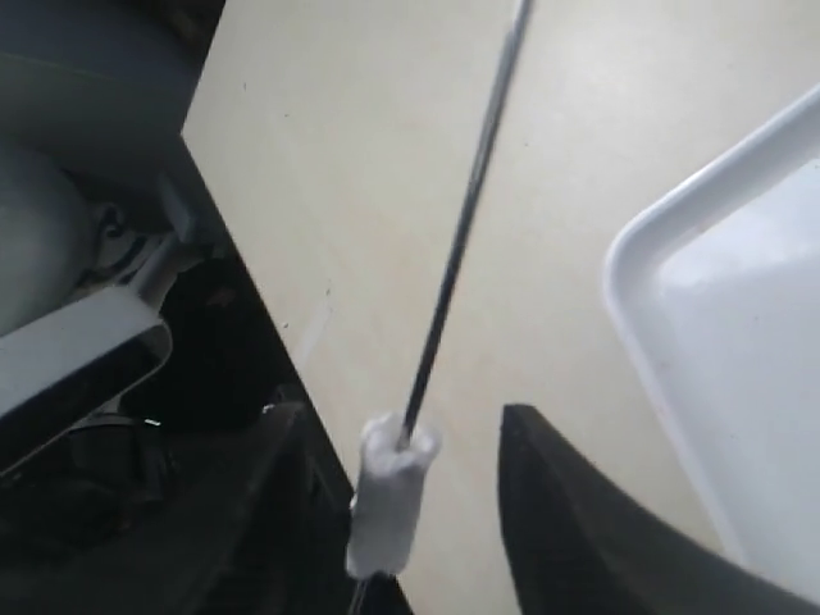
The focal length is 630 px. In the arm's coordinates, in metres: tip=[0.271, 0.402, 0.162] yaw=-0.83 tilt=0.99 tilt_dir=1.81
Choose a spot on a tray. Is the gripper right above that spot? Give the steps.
Tray: pixel (713, 272)
Where the gripper would land: (794, 393)
Error right in the picture ≈ -0.028 m
Error up in the picture ≈ 0.045 m
Picture right, in the arm's axes = (cos(yaw), sin(yaw)) = (cos(-0.83), sin(-0.83)) = (0.675, -0.738)
Picture up, in the arm's axes = (-sin(yaw), cos(yaw)) = (0.738, 0.675)
Move = error right × picture right + error up × picture up = -0.028 × (0.675, -0.738) + 0.045 × (0.738, 0.675) = (0.014, 0.051) m
Target = tip + move = (0.271, 0.402) + (0.014, 0.051) = (0.285, 0.453) m
Length of the move = √(0.014² + 0.051²) = 0.053 m
Lined up (within 0.02 m)? 0.053 ≥ 0.02, so no
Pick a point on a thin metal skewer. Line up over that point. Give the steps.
Thin metal skewer: pixel (514, 39)
Where the gripper would land: (794, 393)
Error right in the picture ≈ -0.143 m
Error up in the picture ≈ 0.181 m
Picture right, in the arm's axes = (cos(yaw), sin(yaw)) = (cos(-0.83), sin(-0.83)) = (0.675, -0.738)
Picture up, in the arm's axes = (-sin(yaw), cos(yaw)) = (0.738, 0.675)
Move = error right × picture right + error up × picture up = -0.143 × (0.675, -0.738) + 0.181 × (0.738, 0.675) = (0.037, 0.228) m
Target = tip + move = (0.271, 0.402) + (0.037, 0.228) = (0.308, 0.630) m
Length of the move = √(0.037² + 0.228²) = 0.231 m
Lined up before moving (within 0.02 m)? 0.231 ≥ 0.02, so no
